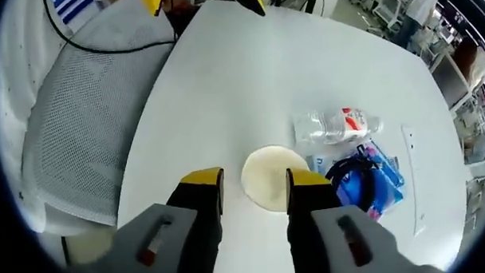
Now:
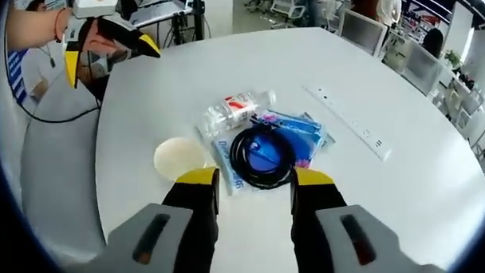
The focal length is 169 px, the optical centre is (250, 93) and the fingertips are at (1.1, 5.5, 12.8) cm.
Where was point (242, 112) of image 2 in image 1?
[354, 134]
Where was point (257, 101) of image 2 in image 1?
[368, 126]
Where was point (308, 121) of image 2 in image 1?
[395, 170]
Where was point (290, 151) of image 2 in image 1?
[370, 198]
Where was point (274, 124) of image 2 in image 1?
[375, 164]
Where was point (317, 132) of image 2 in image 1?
[400, 189]
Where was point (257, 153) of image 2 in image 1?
[344, 186]
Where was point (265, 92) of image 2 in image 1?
[376, 118]
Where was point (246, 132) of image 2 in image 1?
[348, 161]
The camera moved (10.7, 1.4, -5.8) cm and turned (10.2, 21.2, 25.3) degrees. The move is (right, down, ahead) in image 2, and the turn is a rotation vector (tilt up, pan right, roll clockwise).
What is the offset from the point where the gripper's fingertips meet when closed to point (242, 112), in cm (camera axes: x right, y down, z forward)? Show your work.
Same point in image 1: (354, 134)
Lens distortion: too large to triangulate
Depth ≈ 31.4 cm
Right of the camera ≈ -1.4 cm
Down from the camera ≈ 3.4 cm
From the fingertips = (right, down, depth) - fingertips = (-1.4, 3.4, 31.4) - (1.1, 5.5, 12.8) = (-2.5, -2.1, 18.6) cm
Between the fingers? no
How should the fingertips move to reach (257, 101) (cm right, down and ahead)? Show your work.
Same point in image 1: (368, 126)
Lens distortion: too large to triangulate
Depth ≈ 34.1 cm
Right of the camera = (x - centre x) * depth / focal length = (257 - 250) * 34.1 / 169 = 1.4 cm
Down from the camera = (y - centre y) * depth / focal length = (101 - 93) * 34.1 / 169 = 1.6 cm
From the fingertips = (right, down, depth) - fingertips = (1.4, 1.6, 34.1) - (1.1, 5.5, 12.8) = (0.3, -3.9, 21.3) cm
Between the fingers? no
